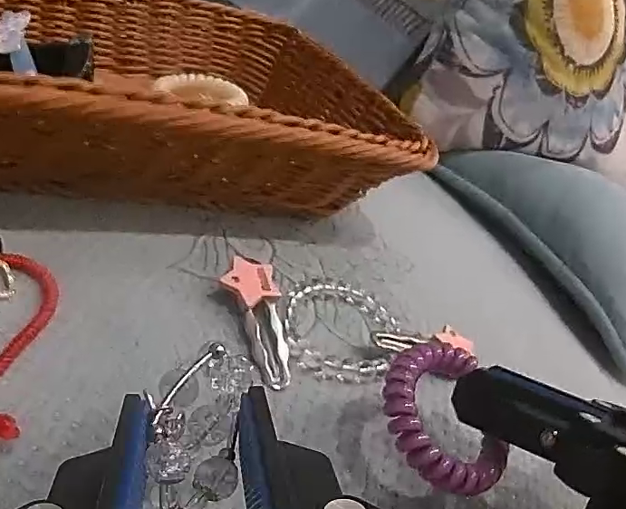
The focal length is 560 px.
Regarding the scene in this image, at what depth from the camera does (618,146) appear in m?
0.582

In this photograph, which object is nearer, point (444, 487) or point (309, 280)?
point (444, 487)

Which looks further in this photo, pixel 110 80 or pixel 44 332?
pixel 110 80

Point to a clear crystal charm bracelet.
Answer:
[189, 448]

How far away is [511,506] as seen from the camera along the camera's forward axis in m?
0.190

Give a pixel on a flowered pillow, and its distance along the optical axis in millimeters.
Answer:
(561,18), 458 millimeters

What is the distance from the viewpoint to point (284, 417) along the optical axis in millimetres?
176

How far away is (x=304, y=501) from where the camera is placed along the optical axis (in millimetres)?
82

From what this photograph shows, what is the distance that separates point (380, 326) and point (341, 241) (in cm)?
6.6

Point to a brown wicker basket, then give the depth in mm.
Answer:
(108, 154), 205 mm

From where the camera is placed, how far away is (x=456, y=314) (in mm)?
294

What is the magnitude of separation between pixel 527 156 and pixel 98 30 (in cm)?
39.6

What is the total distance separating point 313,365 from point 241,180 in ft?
0.310

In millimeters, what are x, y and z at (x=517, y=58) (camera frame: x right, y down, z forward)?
(196, -178, 470)

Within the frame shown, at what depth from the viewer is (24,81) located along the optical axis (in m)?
0.156

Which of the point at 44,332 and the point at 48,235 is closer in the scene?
the point at 44,332

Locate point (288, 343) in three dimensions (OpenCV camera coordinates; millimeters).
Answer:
(-9, 33, 207)

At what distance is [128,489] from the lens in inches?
3.06

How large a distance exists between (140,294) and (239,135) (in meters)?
0.070

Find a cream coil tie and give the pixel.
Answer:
(203,91)

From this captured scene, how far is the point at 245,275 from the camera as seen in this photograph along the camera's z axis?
0.209 metres
